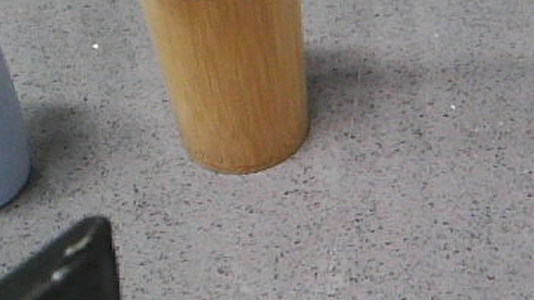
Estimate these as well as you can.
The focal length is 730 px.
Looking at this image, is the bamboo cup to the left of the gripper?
Yes.
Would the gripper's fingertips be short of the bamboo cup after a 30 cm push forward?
No.
